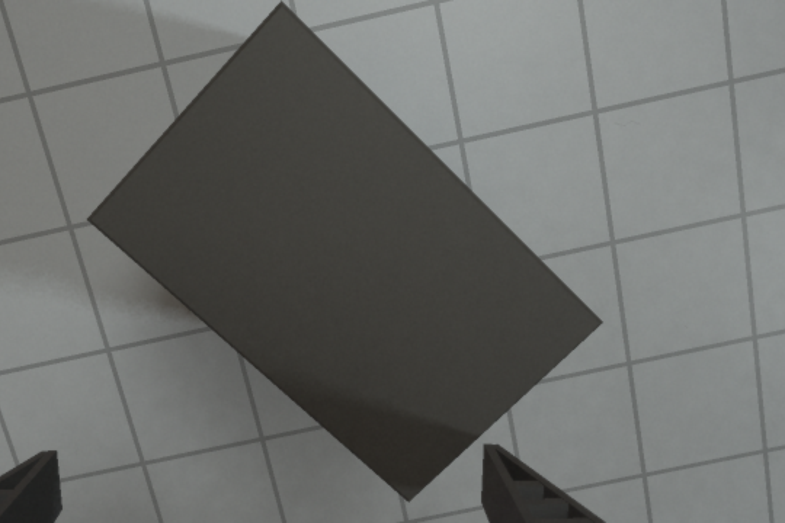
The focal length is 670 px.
pixel (765,147) lateral displacement relative to the gripper: 0.152 m right
axial distance tip to pixel (765,147): 0.095 m
the box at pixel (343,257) position wrt fingertips: 0.014 m right / 0.043 m up / 0.002 m forward
pixel (592,201) side relative to gripper (left/right): right
pixel (592,201) vertical displacement from end effector boresight, wrist camera: 0.042 m up
depth to pixel (592,201): 0.219 m
